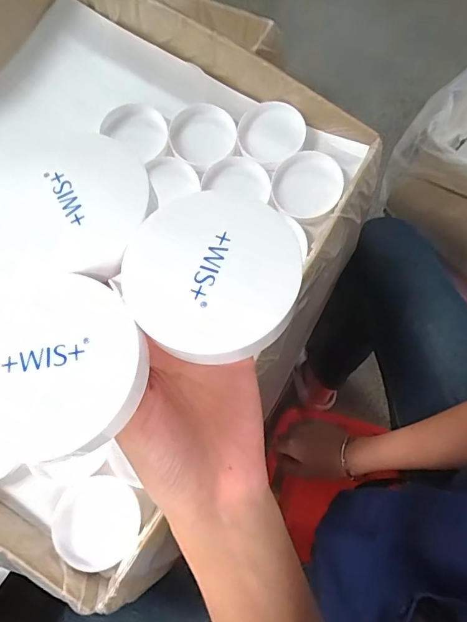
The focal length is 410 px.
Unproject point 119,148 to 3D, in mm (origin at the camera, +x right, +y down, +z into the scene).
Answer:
(-57, -81, 205)

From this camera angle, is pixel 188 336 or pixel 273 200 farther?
pixel 273 200

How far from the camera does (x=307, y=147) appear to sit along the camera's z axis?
0.465 meters

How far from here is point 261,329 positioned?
165 millimetres

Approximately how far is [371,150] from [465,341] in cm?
27.0

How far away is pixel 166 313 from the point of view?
0.170 m

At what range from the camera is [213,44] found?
0.470 m

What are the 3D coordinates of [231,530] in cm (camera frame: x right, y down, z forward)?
(-0.1, 10.5, 19.7)

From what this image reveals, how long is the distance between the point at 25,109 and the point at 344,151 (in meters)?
0.372

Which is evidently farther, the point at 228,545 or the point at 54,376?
the point at 228,545

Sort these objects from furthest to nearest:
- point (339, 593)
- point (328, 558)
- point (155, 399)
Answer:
point (328, 558) → point (339, 593) → point (155, 399)

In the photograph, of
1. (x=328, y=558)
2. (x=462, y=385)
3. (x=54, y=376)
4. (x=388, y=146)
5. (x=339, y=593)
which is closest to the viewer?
(x=54, y=376)

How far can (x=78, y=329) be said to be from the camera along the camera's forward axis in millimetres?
169

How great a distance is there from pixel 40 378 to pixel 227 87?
0.460 m

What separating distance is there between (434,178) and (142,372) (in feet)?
2.295

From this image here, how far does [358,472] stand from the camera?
1.771ft

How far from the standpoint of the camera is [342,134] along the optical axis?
46.6 centimetres

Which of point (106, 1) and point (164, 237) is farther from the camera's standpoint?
point (106, 1)

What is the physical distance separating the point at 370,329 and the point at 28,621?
26.97 inches

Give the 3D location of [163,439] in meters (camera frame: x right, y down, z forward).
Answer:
(-0.031, 0.056, 0.180)

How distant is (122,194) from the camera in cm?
19.6

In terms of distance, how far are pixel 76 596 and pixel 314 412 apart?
734 mm

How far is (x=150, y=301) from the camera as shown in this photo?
17.1 cm
